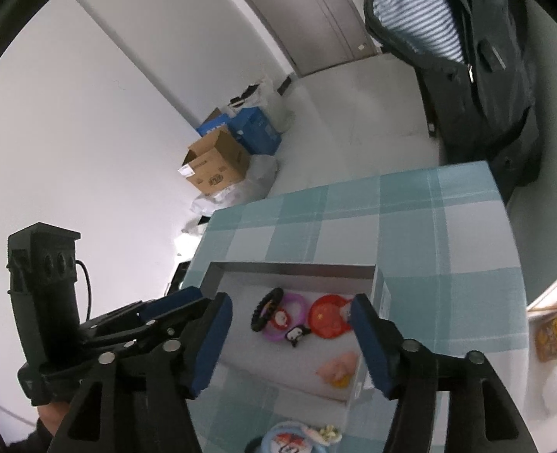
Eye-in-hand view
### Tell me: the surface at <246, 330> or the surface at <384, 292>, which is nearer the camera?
the surface at <384, 292>

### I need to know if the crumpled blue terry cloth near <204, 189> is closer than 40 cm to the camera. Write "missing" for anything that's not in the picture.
missing

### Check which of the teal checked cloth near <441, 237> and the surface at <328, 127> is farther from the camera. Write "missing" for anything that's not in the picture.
the surface at <328, 127>

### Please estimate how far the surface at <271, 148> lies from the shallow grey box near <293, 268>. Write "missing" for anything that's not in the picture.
about 119.4 cm

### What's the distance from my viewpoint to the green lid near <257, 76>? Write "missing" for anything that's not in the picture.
missing

